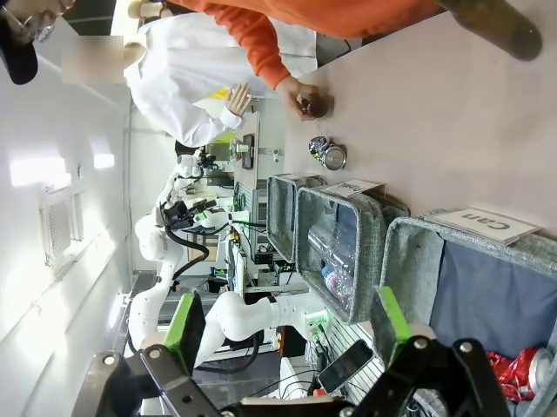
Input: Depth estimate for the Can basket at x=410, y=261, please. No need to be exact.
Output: Roughly 44 cm from the viewpoint.
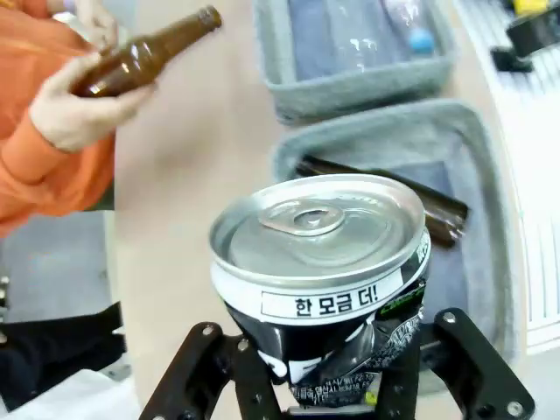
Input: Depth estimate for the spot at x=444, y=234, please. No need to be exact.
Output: Roughly 29 cm from the viewpoint.
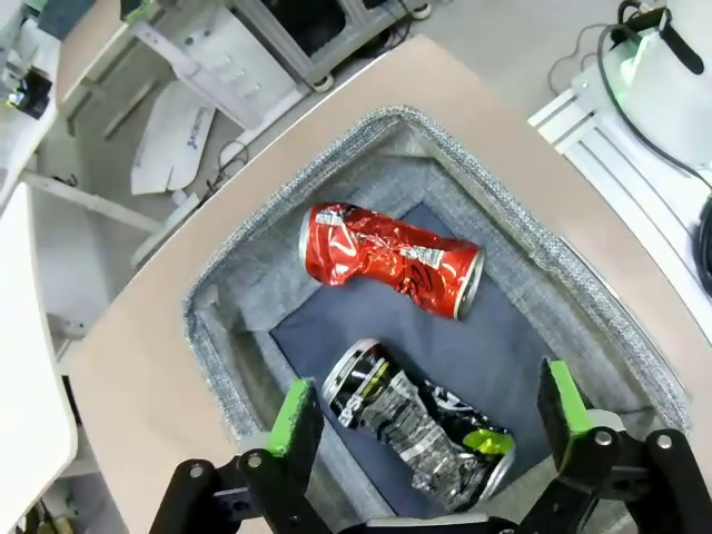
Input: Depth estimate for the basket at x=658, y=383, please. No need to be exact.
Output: Roughly 16 cm from the viewpoint.
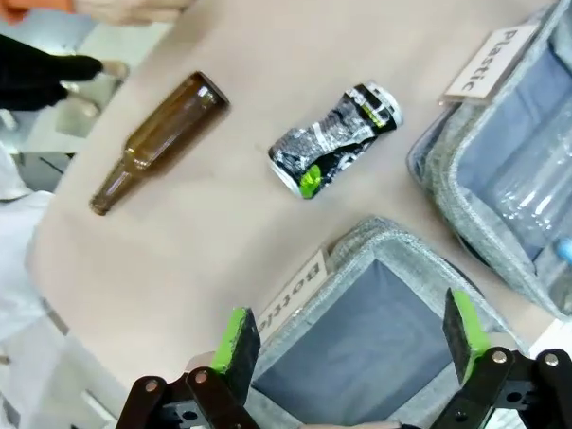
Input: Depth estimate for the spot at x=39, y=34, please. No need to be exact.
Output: Roughly 129 cm from the viewpoint.
